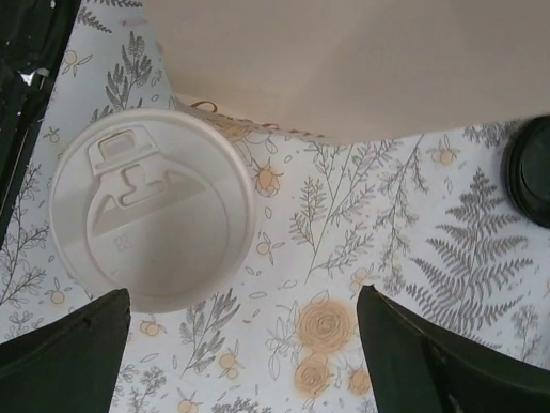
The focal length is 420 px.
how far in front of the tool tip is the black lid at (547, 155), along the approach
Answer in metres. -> 0.160
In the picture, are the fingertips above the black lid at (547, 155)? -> no
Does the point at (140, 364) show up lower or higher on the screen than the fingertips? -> lower
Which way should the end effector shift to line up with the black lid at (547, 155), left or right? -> right
